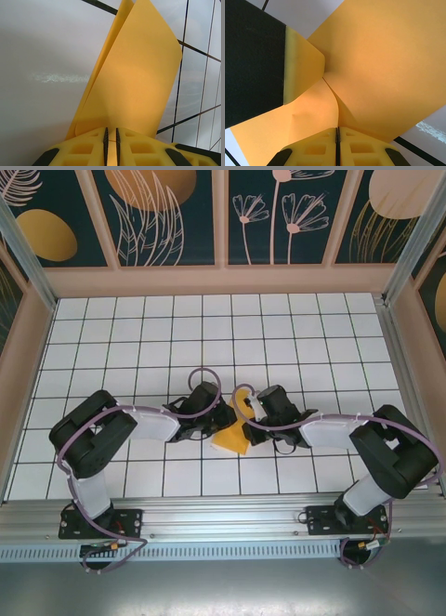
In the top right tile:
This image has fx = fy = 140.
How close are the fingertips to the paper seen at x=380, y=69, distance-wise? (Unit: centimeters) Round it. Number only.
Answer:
5
